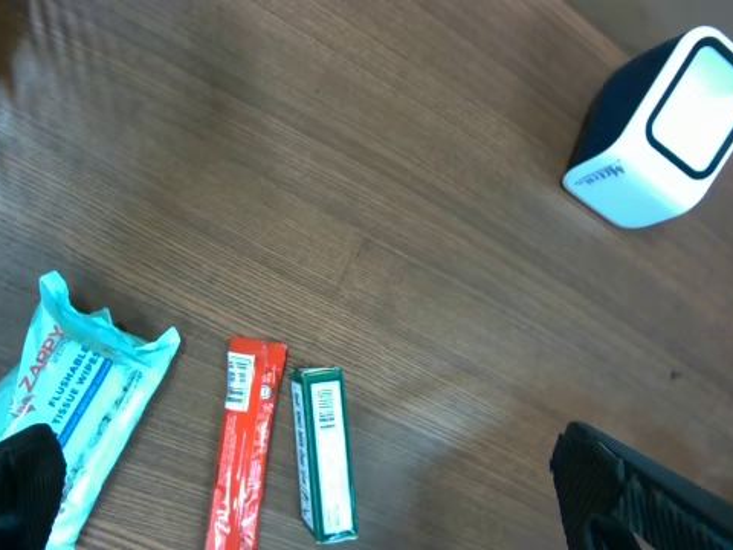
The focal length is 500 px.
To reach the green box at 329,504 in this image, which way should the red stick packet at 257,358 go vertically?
down
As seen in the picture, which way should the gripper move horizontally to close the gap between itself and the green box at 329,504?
right
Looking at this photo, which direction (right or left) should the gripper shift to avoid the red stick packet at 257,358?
right
